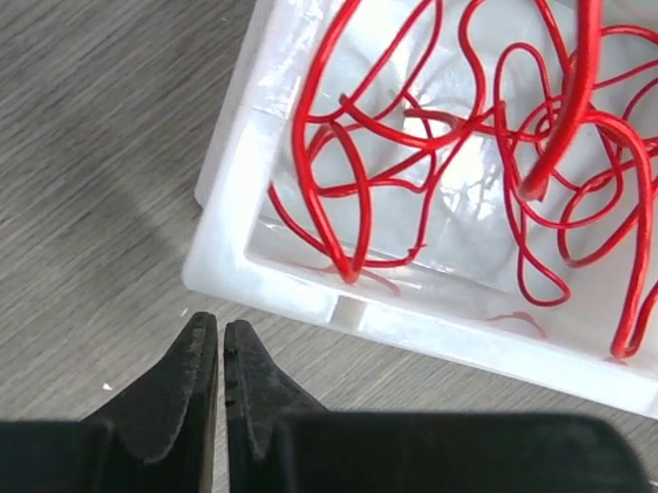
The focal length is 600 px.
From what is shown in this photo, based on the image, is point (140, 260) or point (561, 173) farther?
point (561, 173)

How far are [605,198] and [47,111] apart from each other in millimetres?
191

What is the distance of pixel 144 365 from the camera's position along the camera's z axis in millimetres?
194

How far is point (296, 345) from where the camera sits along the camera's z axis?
0.21m

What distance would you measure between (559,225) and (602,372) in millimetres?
80

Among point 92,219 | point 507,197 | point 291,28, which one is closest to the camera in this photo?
point 291,28

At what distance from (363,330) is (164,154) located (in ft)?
0.29

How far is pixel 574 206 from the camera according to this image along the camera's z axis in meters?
0.23

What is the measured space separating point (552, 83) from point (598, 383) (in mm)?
108

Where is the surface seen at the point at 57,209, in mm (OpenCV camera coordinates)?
(-84, -12, 173)

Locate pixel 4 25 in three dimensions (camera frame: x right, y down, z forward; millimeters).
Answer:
(-92, -64, 157)

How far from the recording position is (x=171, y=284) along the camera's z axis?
0.625ft

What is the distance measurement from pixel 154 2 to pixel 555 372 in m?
0.15

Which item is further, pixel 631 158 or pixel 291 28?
pixel 631 158

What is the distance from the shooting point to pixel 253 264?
0.12 metres

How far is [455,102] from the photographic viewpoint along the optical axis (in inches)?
8.07

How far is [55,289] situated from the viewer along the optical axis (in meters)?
0.18

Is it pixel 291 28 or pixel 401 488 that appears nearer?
pixel 401 488

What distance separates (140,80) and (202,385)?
112 millimetres

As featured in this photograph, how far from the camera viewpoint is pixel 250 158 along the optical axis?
0.378 ft

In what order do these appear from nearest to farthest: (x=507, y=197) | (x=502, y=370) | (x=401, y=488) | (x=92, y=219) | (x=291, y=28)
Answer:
(x=401, y=488) < (x=291, y=28) < (x=502, y=370) < (x=92, y=219) < (x=507, y=197)

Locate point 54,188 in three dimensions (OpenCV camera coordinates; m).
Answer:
(-0.084, -0.018, 0.171)

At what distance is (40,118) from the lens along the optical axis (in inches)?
6.52
